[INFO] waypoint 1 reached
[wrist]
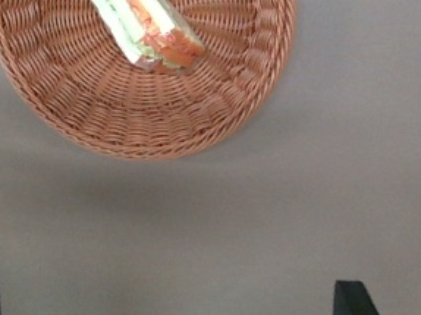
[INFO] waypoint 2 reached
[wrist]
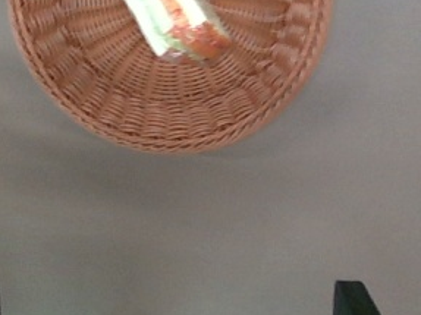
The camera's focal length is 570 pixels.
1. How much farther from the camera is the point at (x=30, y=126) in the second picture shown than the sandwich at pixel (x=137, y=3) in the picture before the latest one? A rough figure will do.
5 in
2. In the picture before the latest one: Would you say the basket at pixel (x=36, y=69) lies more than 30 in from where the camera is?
no
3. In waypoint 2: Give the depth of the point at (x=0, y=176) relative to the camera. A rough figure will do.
around 25 in
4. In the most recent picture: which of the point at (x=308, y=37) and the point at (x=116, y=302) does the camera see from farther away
the point at (x=116, y=302)
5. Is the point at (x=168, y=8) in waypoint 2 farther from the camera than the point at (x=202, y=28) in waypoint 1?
no
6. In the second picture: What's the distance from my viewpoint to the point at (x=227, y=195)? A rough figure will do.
around 24 in
